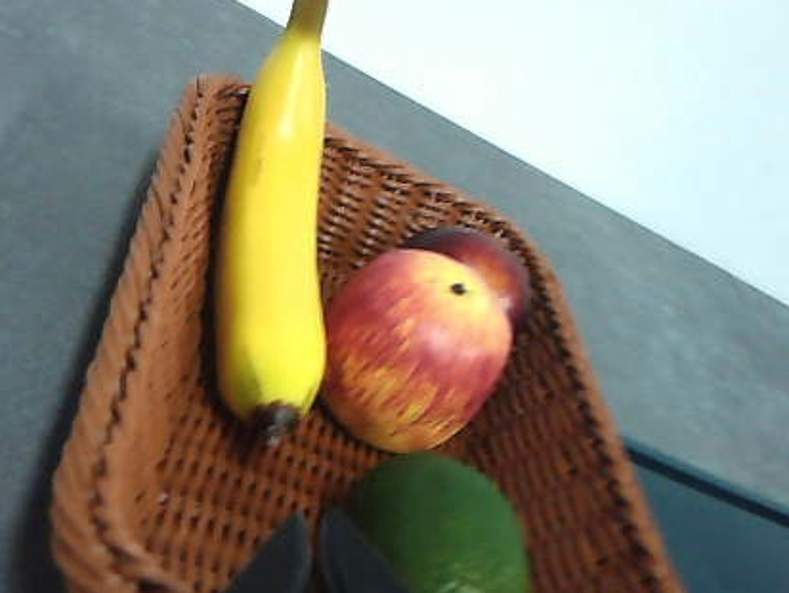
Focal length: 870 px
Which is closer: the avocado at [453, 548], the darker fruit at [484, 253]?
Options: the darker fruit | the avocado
the avocado
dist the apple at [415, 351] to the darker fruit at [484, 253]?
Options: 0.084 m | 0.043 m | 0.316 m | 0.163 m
0.084 m
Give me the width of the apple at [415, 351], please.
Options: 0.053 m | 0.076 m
0.076 m
